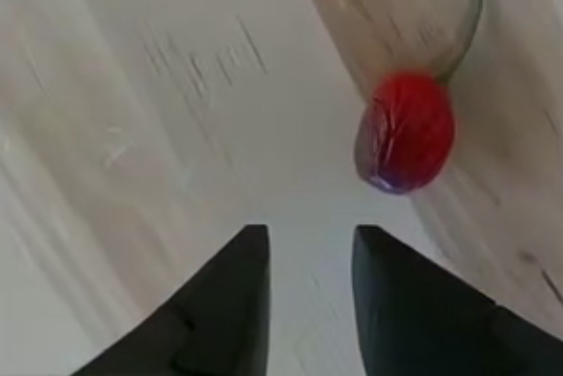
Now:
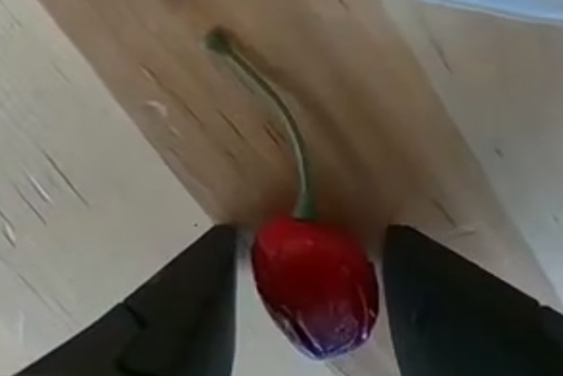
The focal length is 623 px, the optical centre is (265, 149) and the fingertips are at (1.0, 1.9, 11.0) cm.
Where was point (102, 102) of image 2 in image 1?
out of view
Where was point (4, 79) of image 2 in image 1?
out of view
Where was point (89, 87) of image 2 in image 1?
out of view
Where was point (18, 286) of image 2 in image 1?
[196, 134]
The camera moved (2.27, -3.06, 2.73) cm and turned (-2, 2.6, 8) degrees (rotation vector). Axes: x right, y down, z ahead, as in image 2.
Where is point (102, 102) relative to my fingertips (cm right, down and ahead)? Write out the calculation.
Match in image 1: out of view, so can't triangulate
Depth: about 10.2 cm
Right of the camera = (x - centre x) * depth / focal length = (102 - 265) * 10.2 / 623 = -2.7 cm
Down from the camera = (y - centre y) * depth / focal length = (102 - 149) * 10.2 / 623 = -0.8 cm
Offset = (right, down, depth) - fingertips = (-2.7, -0.8, 10.2) - (1.0, 1.9, 11.0) = (-3.7, -2.7, -0.8) cm
Between the fingers? no
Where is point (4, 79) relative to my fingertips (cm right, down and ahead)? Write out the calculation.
Match in image 1: out of view, so can't triangulate
Depth: about 10.1 cm
Right of the camera = (x - centre x) * depth / focal length = (4 - 265) * 10.1 / 623 = -4.2 cm
Down from the camera = (y - centre y) * depth / focal length = (79 - 149) * 10.1 / 623 = -1.1 cm
Offset = (right, down, depth) - fingertips = (-4.2, -1.1, 10.1) - (1.0, 1.9, 11.0) = (-5.2, -3.0, -0.9) cm
Between the fingers? no
